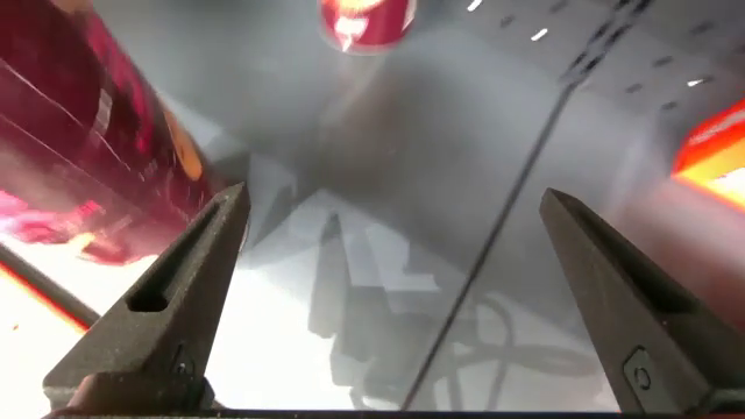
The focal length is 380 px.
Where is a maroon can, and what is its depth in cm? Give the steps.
Location: (366, 23)
Endpoints: (324, 26), (409, 26)
Size in pixels = 409 - 324 = 85 px
True size ≈ 6.3 cm
Distance = focal length * true size / size in pixels = 380 * 6.3 / 85 = 28.2 cm
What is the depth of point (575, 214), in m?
0.102
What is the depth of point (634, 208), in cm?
25.2
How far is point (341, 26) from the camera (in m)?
0.269
